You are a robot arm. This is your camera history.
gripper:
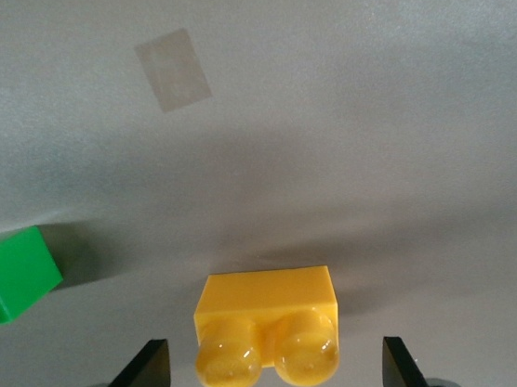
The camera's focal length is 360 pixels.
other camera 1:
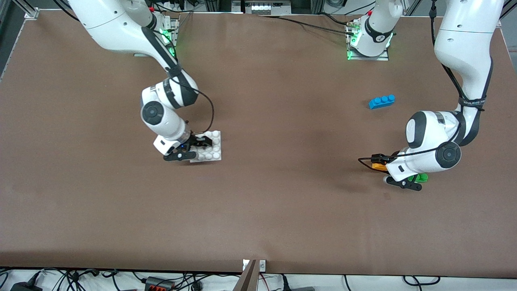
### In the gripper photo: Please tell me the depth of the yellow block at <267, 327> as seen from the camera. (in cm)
It's about 15.7 centimeters away.

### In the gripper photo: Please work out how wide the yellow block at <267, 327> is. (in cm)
Just about 6.2 centimeters.

